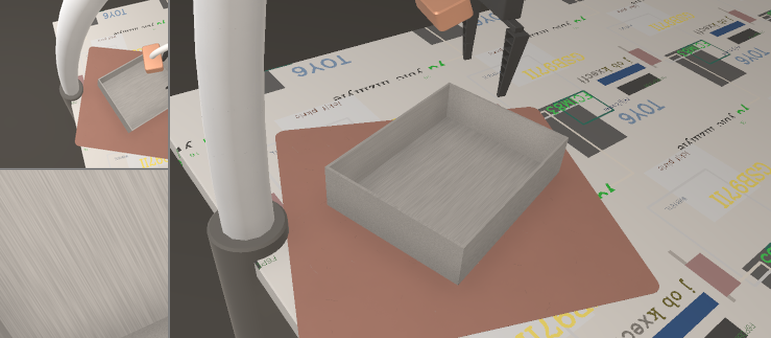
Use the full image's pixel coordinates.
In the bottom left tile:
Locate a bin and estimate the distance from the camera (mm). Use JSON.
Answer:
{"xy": [80, 249], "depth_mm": 284}

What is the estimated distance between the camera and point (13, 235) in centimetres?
27.7

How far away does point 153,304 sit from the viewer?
30.3cm

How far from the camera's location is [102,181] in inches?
10.60

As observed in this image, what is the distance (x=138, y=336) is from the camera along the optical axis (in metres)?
0.30

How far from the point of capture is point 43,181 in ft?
0.87
